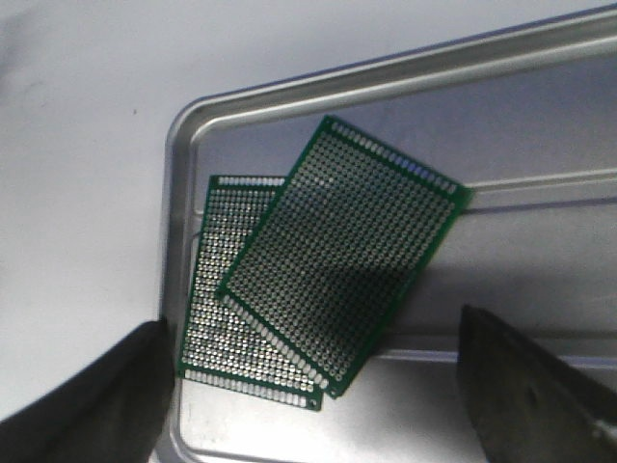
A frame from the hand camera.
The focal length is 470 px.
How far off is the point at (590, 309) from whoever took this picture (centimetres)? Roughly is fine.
13
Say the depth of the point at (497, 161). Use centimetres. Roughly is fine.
15
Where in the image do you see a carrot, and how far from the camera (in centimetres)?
no carrot in view
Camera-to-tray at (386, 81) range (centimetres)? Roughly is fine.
17
